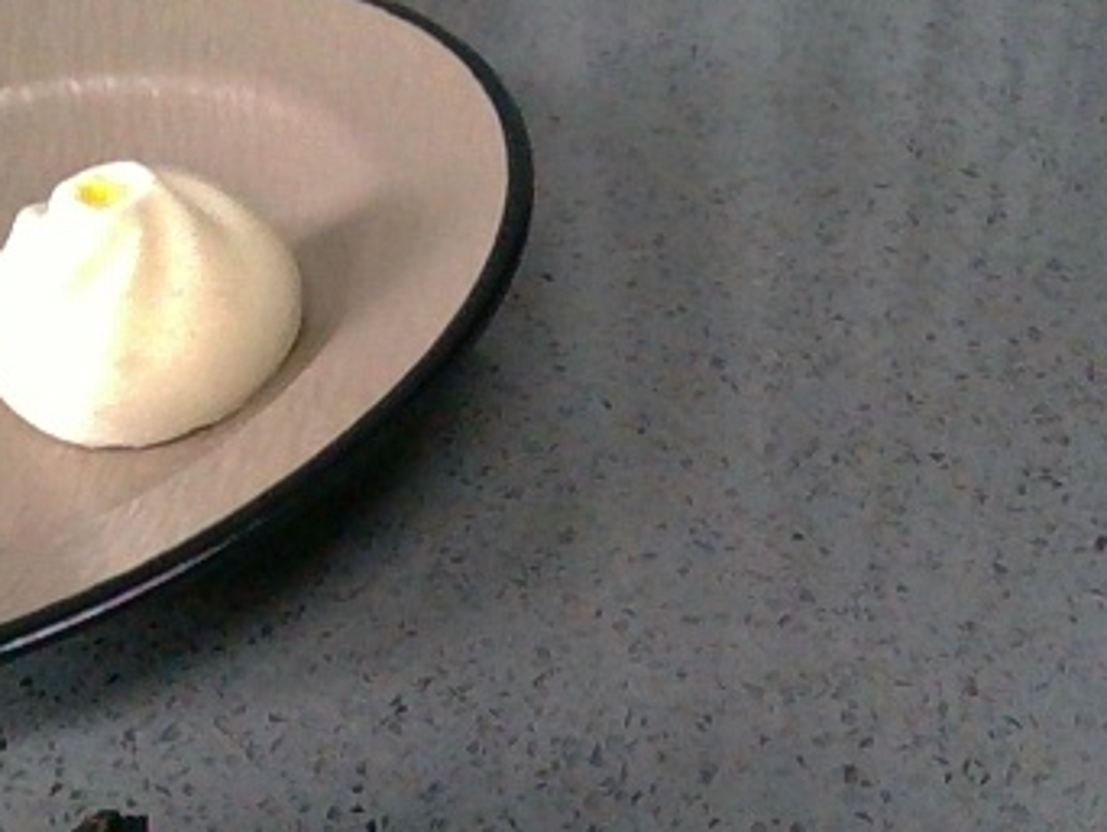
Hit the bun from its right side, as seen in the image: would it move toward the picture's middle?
no
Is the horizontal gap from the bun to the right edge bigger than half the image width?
yes
